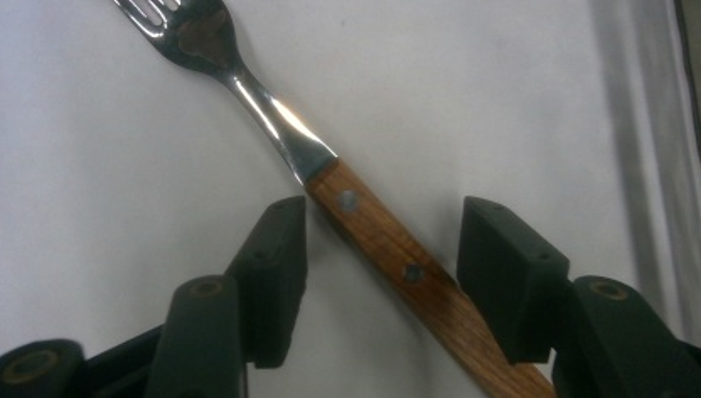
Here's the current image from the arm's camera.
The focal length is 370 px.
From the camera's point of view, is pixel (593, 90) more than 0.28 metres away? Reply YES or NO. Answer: NO
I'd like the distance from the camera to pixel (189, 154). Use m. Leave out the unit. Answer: 0.110
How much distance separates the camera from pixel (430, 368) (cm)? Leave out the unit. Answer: 11.5
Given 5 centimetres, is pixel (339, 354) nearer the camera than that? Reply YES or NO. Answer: NO
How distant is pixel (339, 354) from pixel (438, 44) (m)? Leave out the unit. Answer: 0.100
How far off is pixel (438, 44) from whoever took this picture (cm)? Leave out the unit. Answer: 11.0
